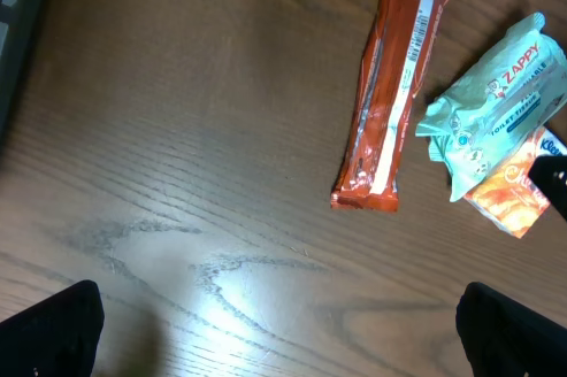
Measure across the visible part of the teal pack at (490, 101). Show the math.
Physical span: about 6.1 cm
Edge pixels: (465, 74), (525, 138)
Span in the image = sqrt((525 - 465)^2 + (138 - 74)^2) = 88 px
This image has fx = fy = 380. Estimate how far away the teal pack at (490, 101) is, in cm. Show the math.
Depth = focal length * physical span / span in the image = 380 * 6.1 / 88 = 26.3 cm
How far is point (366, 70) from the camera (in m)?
0.264
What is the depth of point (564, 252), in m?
0.320
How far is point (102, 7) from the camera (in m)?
0.256
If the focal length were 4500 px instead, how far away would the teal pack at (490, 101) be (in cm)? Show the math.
Depth = focal length * physical span / span in the image = 4500 * 6.1 / 88 = 311.9 cm
